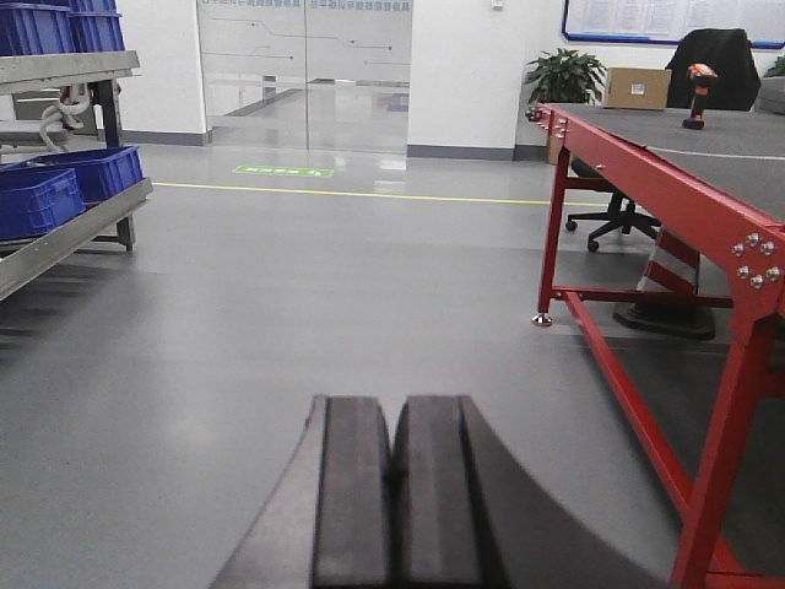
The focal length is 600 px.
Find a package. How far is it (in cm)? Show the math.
Location: (631, 86)
Opposite edges: (606, 87), (667, 90)
Size in the image = √((667 − 606)² + (90 − 87)²) = 61 px
Actual size ≈ 22.9 cm
Distance from the camera = focal length × actual size / size in the image = 600 × 22.9 / 61 = 225.2 cm
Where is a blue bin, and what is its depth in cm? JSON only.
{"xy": [39, 199], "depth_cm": 199.1}
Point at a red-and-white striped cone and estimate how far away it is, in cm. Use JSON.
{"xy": [671, 270], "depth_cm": 222.4}
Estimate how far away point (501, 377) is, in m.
1.913
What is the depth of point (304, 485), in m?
0.092
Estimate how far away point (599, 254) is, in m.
3.054
